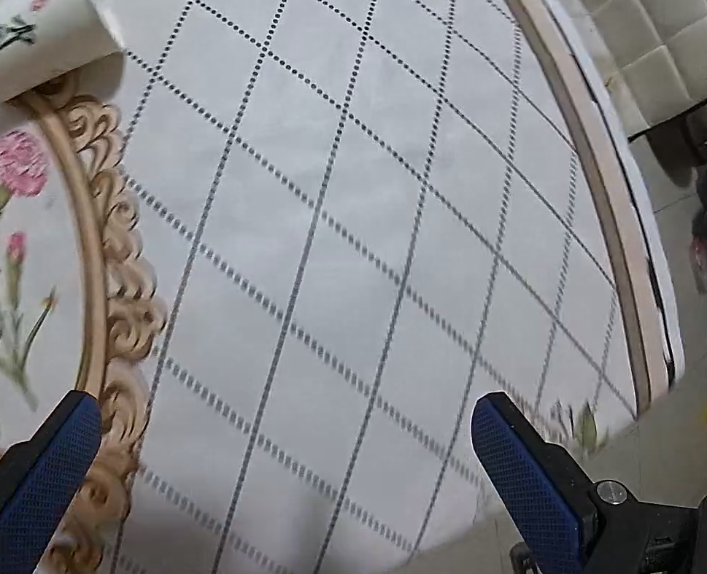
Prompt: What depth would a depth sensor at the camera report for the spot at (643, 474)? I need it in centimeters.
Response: 119.9

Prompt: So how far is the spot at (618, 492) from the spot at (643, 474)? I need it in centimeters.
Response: 158.8

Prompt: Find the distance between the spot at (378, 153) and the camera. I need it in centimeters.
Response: 25.4

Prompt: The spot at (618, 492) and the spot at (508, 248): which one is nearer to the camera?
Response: spot at (618, 492)

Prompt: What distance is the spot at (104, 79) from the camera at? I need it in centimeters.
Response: 21.4

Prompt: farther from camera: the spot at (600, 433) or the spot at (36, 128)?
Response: spot at (600, 433)

